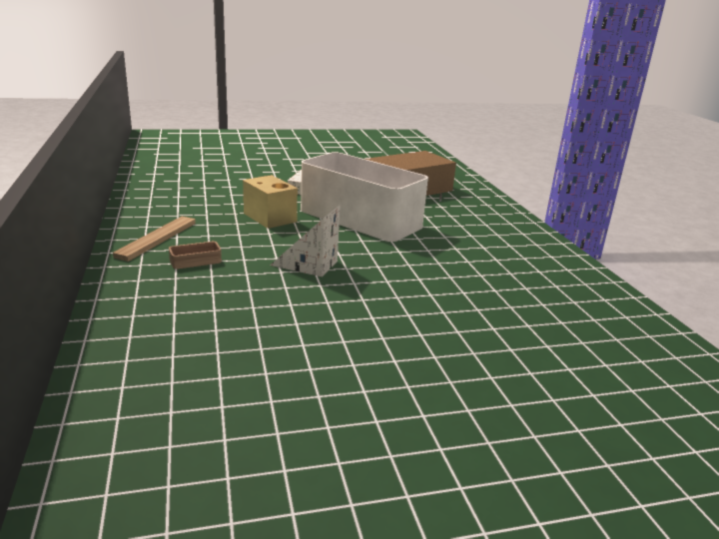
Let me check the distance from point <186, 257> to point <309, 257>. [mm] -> Approximately 213 mm
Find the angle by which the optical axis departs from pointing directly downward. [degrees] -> Approximately 64 degrees
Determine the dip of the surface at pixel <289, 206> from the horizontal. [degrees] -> Approximately 90 degrees
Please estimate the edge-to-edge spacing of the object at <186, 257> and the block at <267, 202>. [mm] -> Approximately 155 mm
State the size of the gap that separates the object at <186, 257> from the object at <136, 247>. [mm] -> Approximately 59 mm
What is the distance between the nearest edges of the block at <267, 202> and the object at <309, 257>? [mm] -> Approximately 117 mm
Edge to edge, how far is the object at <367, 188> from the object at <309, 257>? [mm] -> Approximately 144 mm
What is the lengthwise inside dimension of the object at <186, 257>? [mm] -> Approximately 80 mm
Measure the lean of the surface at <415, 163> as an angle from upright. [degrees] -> Approximately 89 degrees
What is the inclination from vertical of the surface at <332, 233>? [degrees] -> Approximately 0 degrees
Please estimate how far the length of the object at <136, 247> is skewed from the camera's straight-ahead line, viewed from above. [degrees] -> Approximately 19 degrees
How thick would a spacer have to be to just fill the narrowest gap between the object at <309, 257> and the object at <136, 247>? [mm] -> Approximately 226 mm
